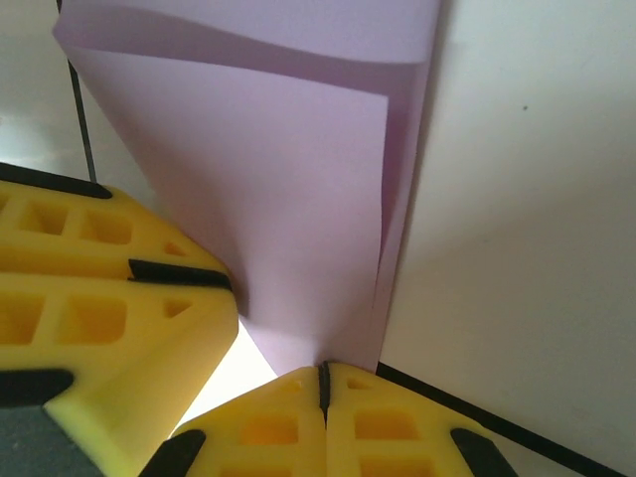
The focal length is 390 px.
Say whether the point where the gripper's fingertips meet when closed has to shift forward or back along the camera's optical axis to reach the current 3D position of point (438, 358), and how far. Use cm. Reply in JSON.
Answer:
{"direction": "back", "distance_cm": 1.8}

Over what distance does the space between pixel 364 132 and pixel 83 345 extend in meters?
0.06

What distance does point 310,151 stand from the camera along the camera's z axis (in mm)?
74

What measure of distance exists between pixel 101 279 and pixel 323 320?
1.78 inches

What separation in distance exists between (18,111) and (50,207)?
0.08 meters

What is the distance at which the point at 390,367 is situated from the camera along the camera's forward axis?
0.269ft

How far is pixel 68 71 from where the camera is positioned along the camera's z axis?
4.41 inches

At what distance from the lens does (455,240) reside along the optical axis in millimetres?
65

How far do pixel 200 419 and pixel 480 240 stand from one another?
0.183 feet

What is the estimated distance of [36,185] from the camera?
87 mm

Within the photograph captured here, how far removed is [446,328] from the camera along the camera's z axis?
2.82 inches

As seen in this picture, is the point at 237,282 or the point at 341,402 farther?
the point at 237,282

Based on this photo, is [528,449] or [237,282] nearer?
[528,449]

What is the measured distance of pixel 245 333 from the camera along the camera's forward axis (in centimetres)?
10.6

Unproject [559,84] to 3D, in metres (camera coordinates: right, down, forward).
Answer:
(0.032, -0.021, 0.051)

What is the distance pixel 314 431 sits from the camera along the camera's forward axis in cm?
6.3

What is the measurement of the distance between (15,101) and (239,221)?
0.356 feet

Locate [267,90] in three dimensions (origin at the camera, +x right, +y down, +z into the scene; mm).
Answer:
(-10, -29, 75)

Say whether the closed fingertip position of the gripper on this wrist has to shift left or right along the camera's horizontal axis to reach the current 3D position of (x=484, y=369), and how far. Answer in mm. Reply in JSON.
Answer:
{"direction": "right", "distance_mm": 28}

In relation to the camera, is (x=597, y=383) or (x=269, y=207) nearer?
(x=597, y=383)

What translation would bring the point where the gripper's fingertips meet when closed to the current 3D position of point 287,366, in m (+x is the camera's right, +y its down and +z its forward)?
(-0.010, -0.003, 0.006)

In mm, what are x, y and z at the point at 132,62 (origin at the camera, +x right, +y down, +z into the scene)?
(-44, -43, 92)

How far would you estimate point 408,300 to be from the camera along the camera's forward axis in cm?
7.4

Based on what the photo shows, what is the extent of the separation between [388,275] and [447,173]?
22 millimetres

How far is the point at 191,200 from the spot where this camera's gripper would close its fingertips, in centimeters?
5.6
